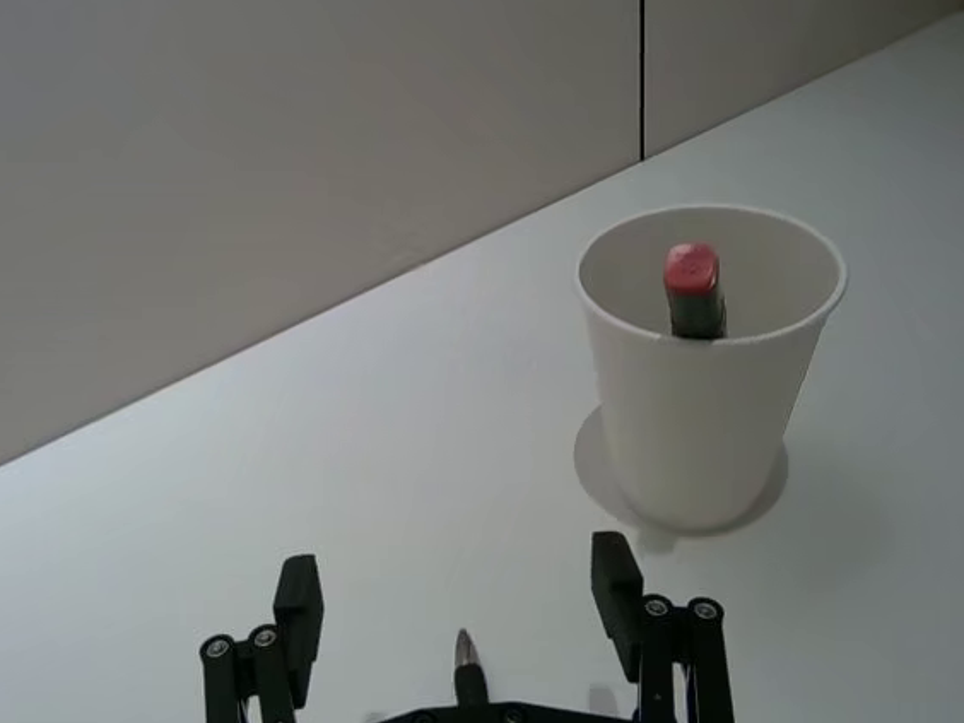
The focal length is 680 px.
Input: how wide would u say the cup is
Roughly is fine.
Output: Approx. 8 centimetres.
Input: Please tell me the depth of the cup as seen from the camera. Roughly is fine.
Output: Approx. 23 centimetres.
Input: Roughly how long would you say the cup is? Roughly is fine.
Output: Approx. 13 centimetres.
